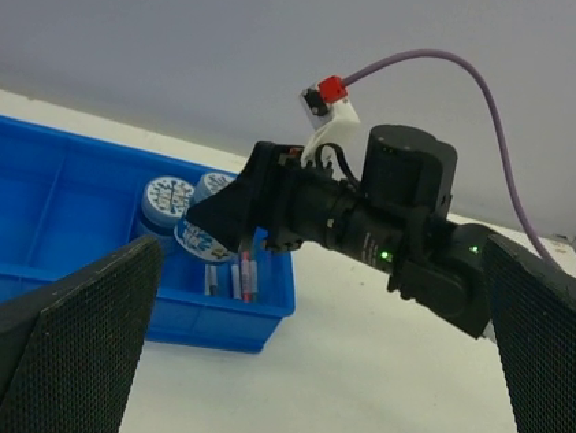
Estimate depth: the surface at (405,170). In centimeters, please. I'd estimate 39 cm.
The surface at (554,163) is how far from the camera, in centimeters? The depth is 94 cm.
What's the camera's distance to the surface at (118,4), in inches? I'd estimate 28 in.
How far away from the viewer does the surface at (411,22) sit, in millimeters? The surface at (411,22) sits about 731 mm away.
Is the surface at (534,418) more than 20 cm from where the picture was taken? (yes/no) No.
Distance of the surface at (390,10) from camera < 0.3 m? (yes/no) No.
